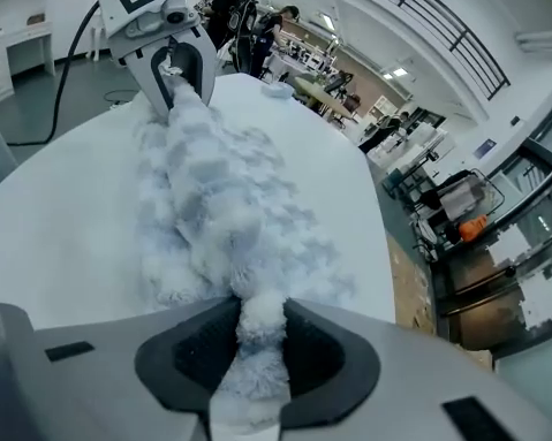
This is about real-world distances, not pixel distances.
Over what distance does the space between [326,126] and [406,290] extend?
2090mm

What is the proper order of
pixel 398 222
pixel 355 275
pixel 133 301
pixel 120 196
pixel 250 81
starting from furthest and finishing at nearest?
pixel 398 222, pixel 250 81, pixel 355 275, pixel 120 196, pixel 133 301

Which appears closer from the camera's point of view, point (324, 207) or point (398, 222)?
point (324, 207)

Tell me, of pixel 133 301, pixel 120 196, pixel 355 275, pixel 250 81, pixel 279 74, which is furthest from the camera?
pixel 279 74

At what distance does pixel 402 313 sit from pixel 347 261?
1.945 meters

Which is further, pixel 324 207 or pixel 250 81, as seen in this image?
pixel 250 81

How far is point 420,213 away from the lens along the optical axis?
294.5 cm

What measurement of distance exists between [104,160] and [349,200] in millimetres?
439

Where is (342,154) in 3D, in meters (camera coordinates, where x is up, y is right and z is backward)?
(0.207, 0.216, -0.517)

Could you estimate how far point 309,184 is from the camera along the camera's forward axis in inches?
12.74

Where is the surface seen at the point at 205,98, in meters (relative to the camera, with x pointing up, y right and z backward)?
(0.146, -0.082, -0.168)

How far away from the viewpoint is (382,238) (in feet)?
1.211

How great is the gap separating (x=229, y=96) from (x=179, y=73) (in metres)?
0.247

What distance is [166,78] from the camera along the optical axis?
0.145 meters

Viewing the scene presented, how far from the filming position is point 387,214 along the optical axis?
251.7 centimetres

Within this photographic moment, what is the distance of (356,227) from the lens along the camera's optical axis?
33.5cm

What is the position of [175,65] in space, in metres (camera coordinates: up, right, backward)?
(0.207, -0.130, -0.157)

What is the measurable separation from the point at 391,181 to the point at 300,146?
4.145m

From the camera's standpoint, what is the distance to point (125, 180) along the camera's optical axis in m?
0.148

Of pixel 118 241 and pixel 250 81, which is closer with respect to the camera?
pixel 118 241

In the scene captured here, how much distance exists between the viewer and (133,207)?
0.142 metres

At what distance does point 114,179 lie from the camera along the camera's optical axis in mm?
143

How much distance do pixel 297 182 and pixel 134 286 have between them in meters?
0.278
